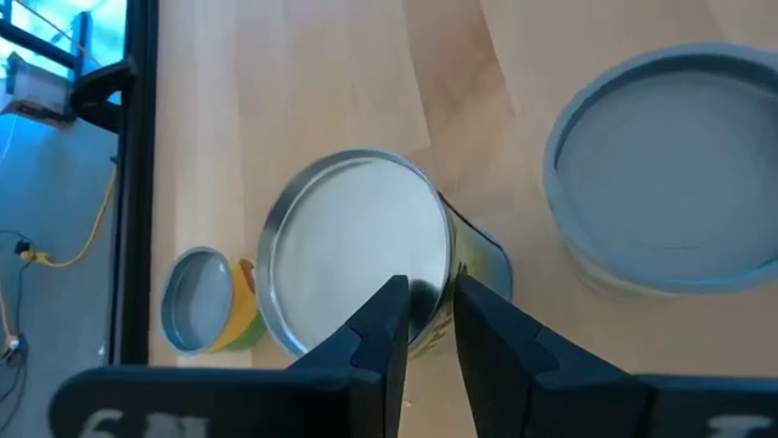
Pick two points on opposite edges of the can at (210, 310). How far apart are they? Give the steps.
True size: about 6.2 cm
Opposite edges: (203, 248), (216, 350)
Size in pixels = sqrt((216 - 203)^2 + (350 - 248)^2) = 103 px
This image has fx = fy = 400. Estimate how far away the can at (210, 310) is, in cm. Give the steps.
Depth = focal length * true size / size in pixels = 400 * 6.2 / 103 = 24.1 cm
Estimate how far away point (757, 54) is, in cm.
9.5
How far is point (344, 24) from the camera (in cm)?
27.5
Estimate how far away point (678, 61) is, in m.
0.102
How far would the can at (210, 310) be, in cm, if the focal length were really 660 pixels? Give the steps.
Depth = focal length * true size / size in pixels = 660 * 6.2 / 103 = 39.7 cm
